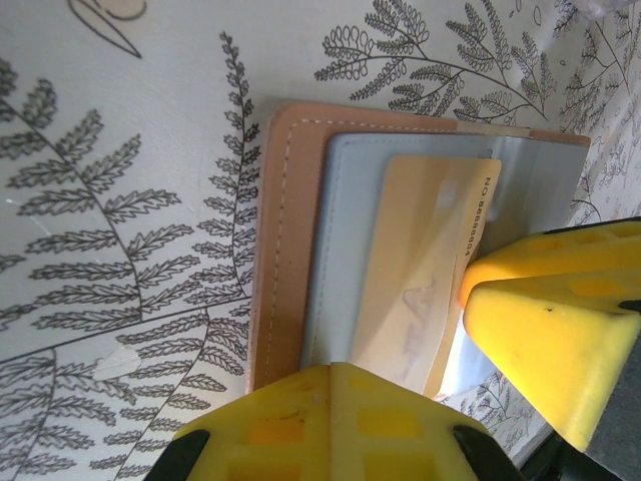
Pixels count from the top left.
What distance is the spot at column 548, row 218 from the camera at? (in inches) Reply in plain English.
The camera depth at the spot at column 548, row 218 is 6.3 inches.

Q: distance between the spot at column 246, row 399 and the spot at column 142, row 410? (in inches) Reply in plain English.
The spot at column 246, row 399 and the spot at column 142, row 410 sit about 0.8 inches from each other.

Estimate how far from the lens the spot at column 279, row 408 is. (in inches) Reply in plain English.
Along the camera's viewing axis, the spot at column 279, row 408 is 2.8 inches out.

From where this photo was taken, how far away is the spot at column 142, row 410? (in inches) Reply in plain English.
From the viewpoint of this photo, the spot at column 142, row 410 is 2.9 inches away.

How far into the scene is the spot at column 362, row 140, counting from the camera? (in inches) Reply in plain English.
As far as I can tell, the spot at column 362, row 140 is 3.1 inches from the camera.

